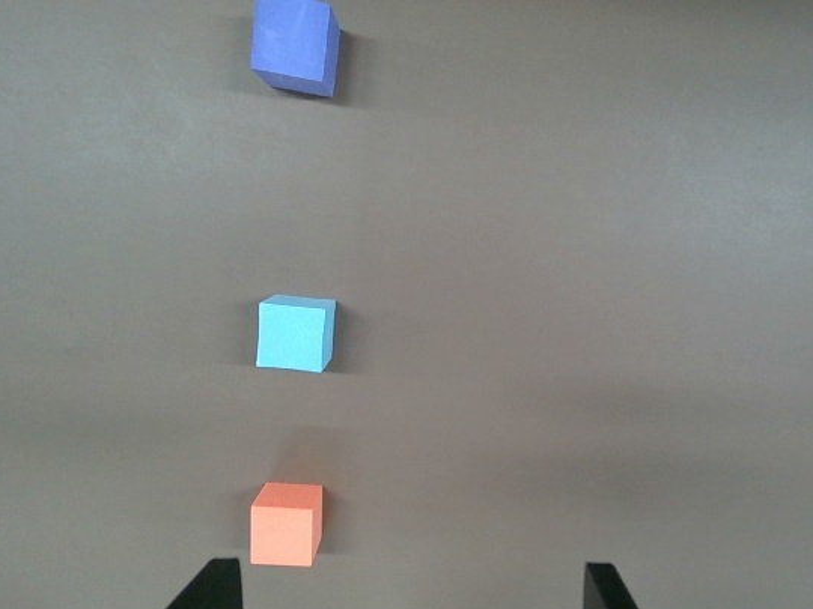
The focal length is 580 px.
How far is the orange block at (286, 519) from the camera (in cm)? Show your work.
True size ≈ 8.2 cm
Edges: (284, 564), (288, 482)
Size in the image = √((288 − 284)² + (564 − 482)²) = 82 px
Distance = focal length × true size / size in the image = 580 × 8.2 / 82 = 58.0 cm
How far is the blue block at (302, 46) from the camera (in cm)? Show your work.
True size ≈ 7.0 cm
Edges: (252, 43), (337, 49)
Size in the image = √((337 − 252)² + (49 − 43)²) = 85 px
Distance = focal length × true size / size in the image = 580 × 7.0 / 85 = 47.8 cm
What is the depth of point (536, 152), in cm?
56.4
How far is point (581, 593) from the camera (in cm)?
67.5
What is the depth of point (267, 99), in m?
0.538
